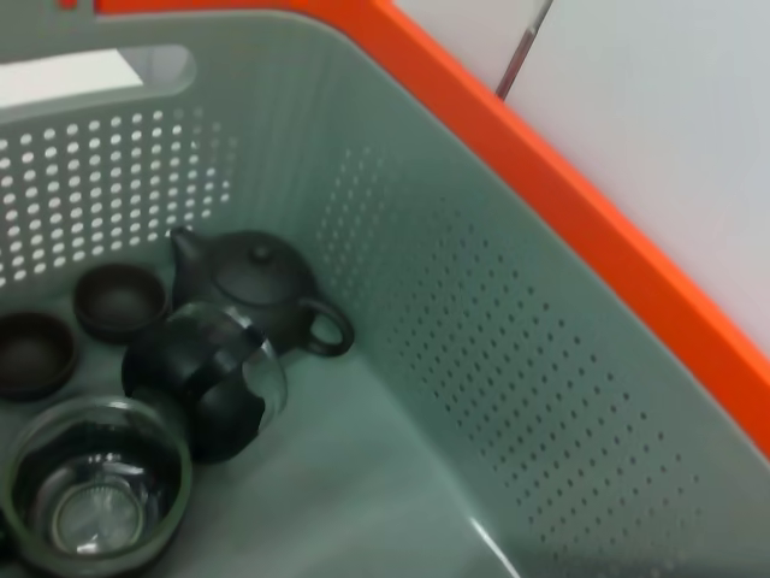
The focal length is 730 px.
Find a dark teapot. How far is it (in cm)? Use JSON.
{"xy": [253, 271], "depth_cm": 38.9}
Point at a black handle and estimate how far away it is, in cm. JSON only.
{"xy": [321, 307], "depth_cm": 40.7}
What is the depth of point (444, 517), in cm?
38.7
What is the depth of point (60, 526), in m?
0.327
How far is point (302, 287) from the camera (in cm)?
40.5
